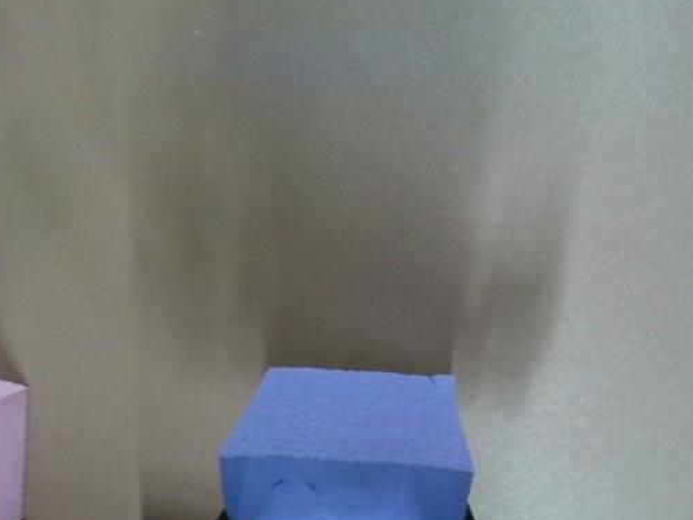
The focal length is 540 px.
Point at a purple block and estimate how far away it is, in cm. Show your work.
Pixel: (346, 465)
Opposite edges: (226, 508), (466, 508)
Apparent size = 466 - 226 = 240 px
True size: about 5.5 cm
Distance from the camera = focal length * true size / apparent size = 540 * 5.5 / 240 = 12.4 cm
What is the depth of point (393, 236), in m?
0.178
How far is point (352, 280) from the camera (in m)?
0.182
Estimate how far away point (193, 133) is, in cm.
17.9
